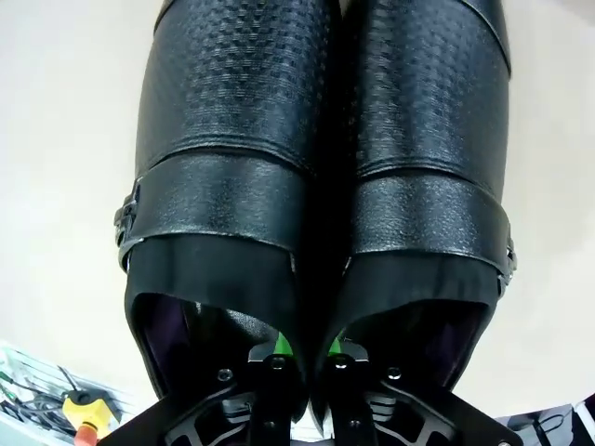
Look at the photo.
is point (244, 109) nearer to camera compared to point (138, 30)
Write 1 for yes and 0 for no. 1
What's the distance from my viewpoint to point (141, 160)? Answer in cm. 10.9 cm
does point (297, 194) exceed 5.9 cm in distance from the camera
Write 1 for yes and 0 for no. 1
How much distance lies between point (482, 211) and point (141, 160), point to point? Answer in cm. 11.6 cm
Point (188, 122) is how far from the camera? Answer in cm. 9.8 cm
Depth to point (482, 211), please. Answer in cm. 9.4 cm
